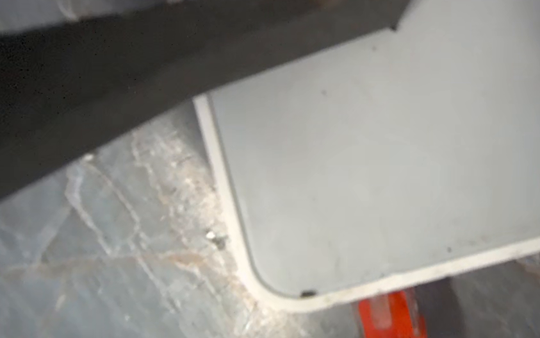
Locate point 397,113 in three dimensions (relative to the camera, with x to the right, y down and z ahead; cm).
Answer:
(2.3, -0.9, 7.4)

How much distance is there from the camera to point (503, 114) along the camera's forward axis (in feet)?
0.222

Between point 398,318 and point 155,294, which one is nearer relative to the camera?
point 398,318

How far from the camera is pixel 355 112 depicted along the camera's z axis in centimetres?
7.6

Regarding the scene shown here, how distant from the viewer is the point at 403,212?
74 mm

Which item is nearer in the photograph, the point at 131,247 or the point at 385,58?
the point at 385,58

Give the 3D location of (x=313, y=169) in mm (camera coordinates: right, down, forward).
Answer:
(8, 0, 79)

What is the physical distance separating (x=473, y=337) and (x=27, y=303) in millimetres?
107

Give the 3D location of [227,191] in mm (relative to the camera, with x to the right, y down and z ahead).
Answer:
(-7, 4, 84)

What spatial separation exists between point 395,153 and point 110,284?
0.255 feet

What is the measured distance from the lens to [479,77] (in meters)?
0.069

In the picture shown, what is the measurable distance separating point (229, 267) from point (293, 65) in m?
0.050

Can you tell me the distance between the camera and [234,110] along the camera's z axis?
82 mm

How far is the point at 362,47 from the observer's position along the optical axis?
2.94 inches

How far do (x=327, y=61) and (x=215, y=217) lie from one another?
47 mm

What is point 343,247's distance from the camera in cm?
7.8

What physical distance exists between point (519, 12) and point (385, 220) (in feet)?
0.138

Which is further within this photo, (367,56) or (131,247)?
(131,247)

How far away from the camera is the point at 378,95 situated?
7.4 cm

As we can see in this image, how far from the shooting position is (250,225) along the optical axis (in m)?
0.083
